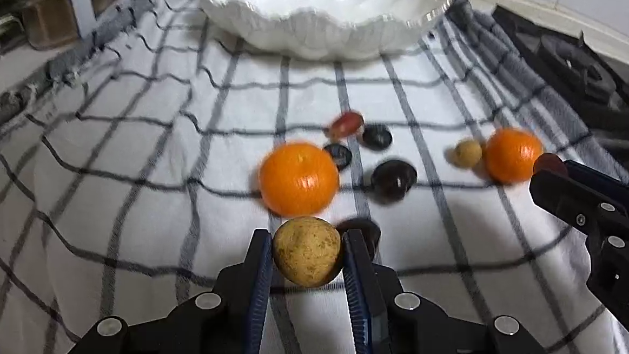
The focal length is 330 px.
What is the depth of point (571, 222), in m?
0.107
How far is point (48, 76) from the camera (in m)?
0.272
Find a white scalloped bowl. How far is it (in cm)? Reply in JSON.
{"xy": [293, 14], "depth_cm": 23.8}
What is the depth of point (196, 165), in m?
0.208
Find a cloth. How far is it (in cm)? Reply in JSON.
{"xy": [113, 197], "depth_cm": 19.2}
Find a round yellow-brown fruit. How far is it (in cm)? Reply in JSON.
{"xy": [305, 241], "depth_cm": 10.9}
